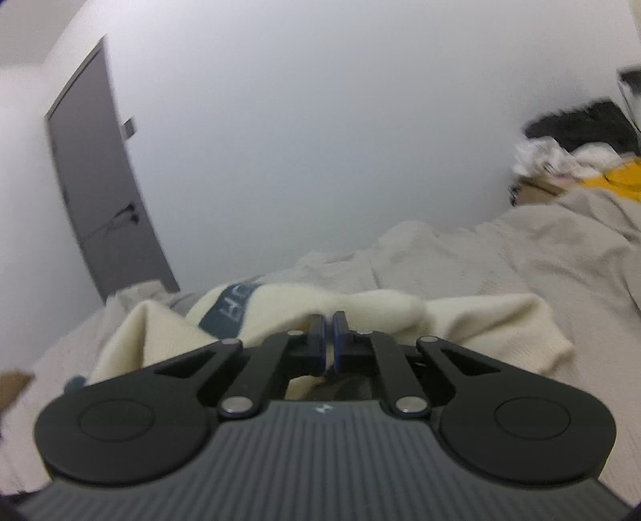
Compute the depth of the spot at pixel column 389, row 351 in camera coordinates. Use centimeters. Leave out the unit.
8
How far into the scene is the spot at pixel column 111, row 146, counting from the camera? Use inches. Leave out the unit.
51
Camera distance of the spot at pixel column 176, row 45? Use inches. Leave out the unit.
38
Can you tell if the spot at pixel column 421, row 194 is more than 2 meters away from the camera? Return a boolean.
false
